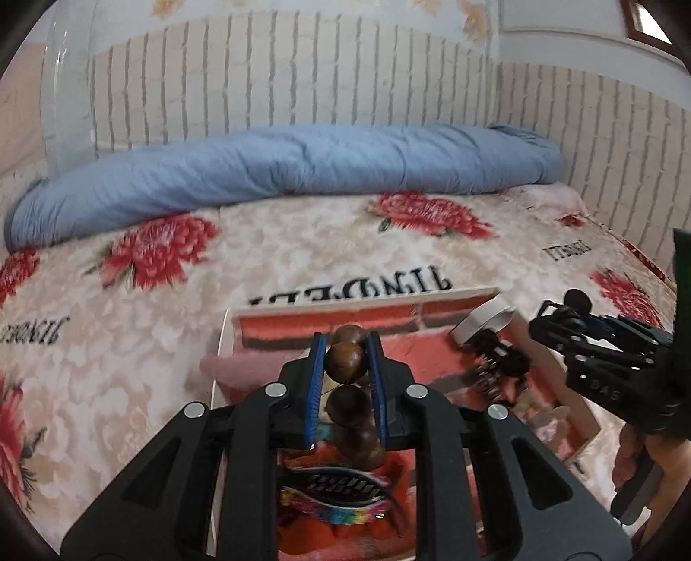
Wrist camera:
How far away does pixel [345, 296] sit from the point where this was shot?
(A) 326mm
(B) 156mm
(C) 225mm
A
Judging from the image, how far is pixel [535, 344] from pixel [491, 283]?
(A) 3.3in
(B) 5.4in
B
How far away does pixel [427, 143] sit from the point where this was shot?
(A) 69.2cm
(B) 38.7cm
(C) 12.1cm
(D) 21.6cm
A
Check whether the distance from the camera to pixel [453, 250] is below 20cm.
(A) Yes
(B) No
B
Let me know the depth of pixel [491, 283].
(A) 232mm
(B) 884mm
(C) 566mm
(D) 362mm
D
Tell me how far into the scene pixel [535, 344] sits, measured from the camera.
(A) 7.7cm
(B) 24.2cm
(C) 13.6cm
B
